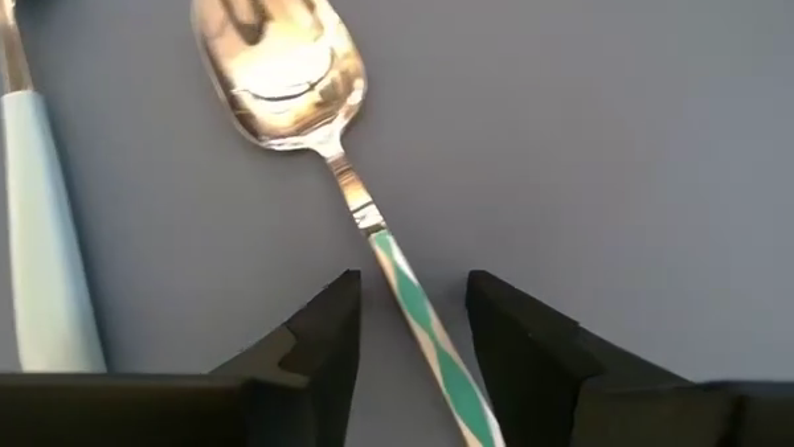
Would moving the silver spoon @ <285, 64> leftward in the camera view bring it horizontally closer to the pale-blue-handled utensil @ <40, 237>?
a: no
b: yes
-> b
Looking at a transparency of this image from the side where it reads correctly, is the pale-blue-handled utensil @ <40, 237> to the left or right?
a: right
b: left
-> b
